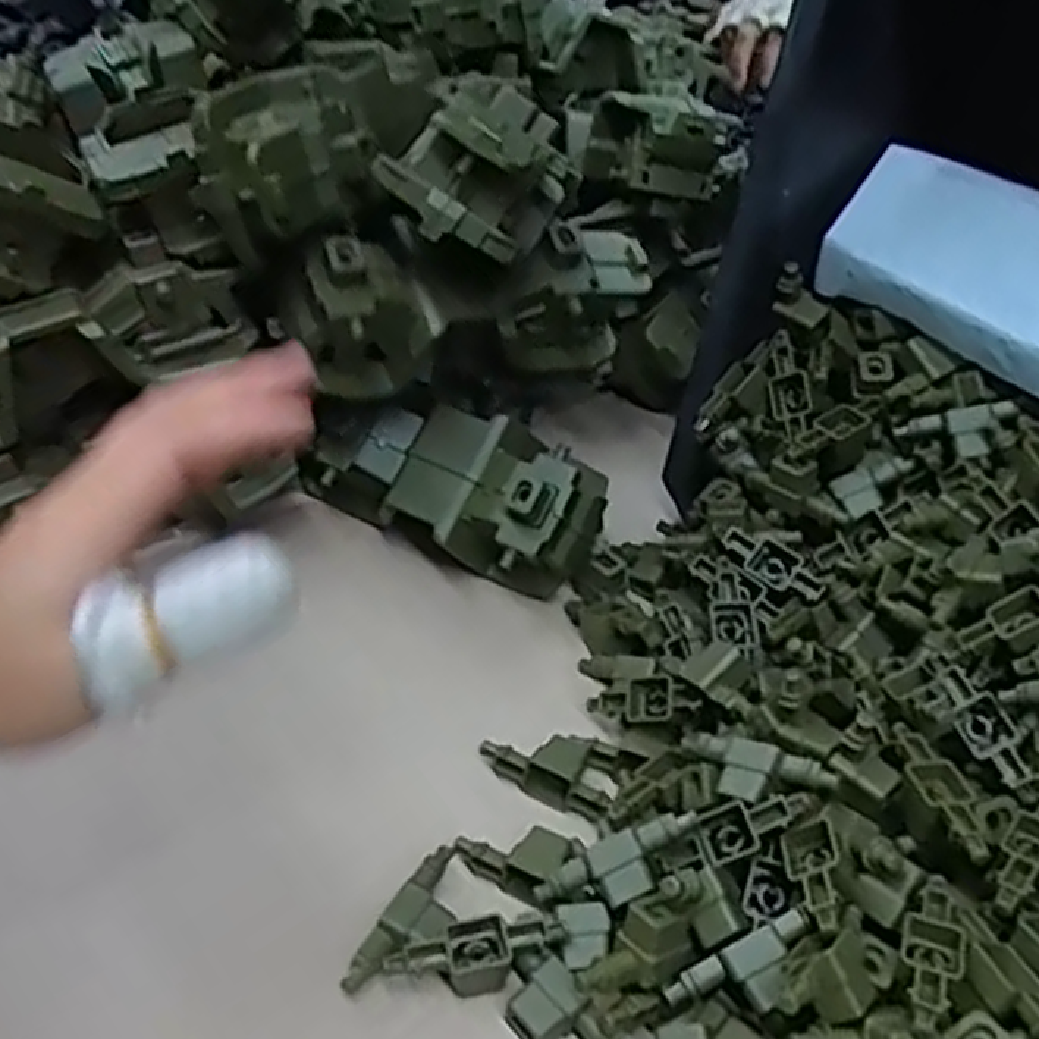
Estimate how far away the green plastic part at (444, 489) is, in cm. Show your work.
Endpoints: (318, 437), (587, 562)
True size ≈ 15.8 cm
Size in pixels = sqrt((587 - 318)^2 + (562 - 437)^2) = 297 px
Focal length ≈ 1100 px
Distance = focal length * true size / size in pixels = 1100 * 15.8 / 297 = 58.5 cm
